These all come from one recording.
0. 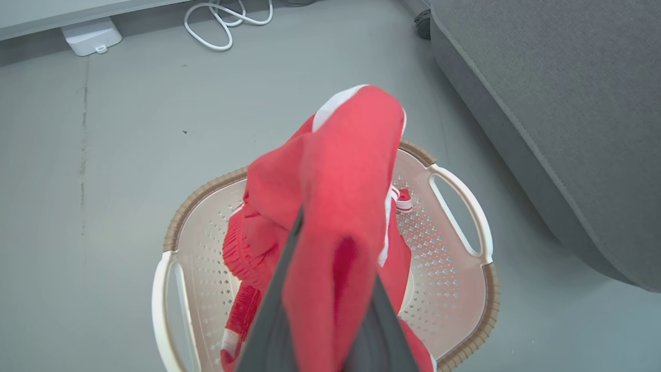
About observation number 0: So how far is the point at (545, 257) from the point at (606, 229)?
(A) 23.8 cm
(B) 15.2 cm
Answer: B
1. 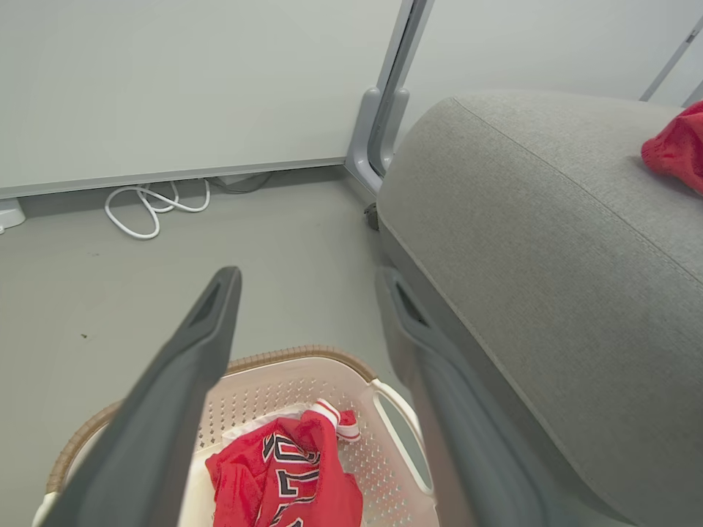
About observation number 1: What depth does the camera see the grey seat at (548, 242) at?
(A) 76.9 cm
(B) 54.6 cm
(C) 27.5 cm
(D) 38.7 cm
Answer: D
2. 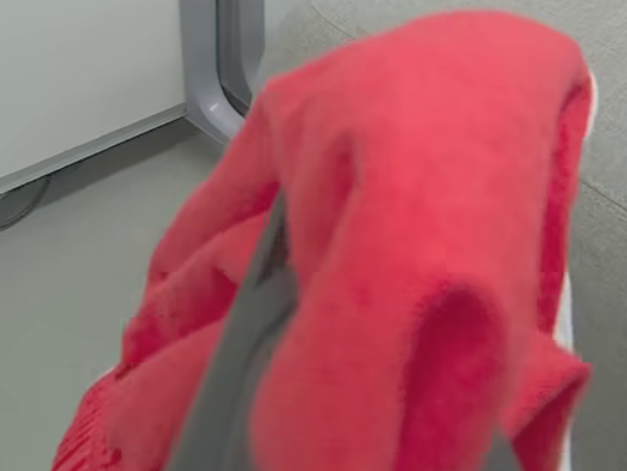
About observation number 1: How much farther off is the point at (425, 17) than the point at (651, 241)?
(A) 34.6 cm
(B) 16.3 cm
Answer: A
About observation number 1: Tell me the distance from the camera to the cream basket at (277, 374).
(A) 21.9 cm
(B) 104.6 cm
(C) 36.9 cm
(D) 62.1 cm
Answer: C
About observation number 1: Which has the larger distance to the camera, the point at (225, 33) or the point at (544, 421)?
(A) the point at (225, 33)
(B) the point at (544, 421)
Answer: A
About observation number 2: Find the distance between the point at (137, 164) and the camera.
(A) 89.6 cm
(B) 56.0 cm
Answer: A
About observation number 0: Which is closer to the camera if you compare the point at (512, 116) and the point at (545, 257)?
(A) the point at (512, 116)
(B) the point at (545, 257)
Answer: A
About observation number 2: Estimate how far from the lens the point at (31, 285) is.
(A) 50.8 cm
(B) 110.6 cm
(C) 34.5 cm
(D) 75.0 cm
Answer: D
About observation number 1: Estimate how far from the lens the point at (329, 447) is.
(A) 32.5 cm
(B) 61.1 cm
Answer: A
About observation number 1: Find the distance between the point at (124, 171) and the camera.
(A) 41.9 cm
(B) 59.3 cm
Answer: B
